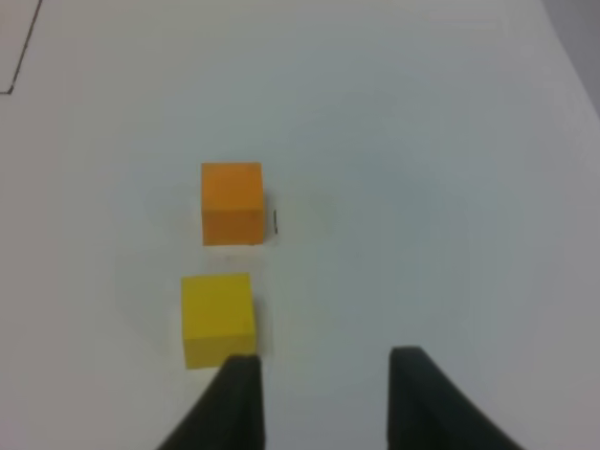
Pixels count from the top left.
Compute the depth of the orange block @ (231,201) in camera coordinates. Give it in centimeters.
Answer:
The orange block @ (231,201) sits 39.4 cm from the camera.
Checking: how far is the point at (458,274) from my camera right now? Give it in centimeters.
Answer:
The point at (458,274) appears at a camera distance of 42.1 cm.
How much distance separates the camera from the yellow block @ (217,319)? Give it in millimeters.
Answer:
The distance from the camera to the yellow block @ (217,319) is 346 mm.
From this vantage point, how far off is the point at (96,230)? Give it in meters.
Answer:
In camera coordinates, the point at (96,230) has a depth of 0.418 m.
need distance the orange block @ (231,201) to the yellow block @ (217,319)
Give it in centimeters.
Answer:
The estimated distance from the yellow block @ (217,319) to the orange block @ (231,201) is 8.2 cm.
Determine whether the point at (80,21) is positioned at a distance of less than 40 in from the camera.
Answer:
yes
